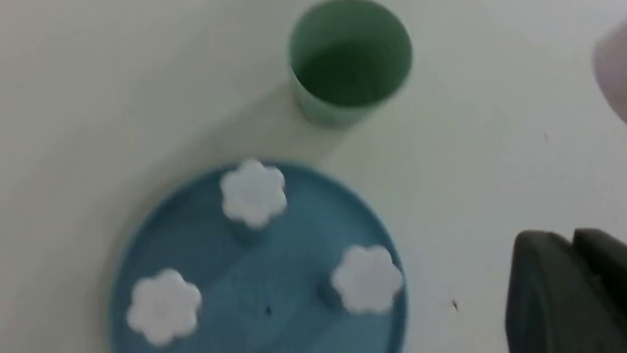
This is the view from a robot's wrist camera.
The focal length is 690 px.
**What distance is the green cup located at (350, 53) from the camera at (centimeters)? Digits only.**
48.3

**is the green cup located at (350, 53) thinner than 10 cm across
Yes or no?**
yes

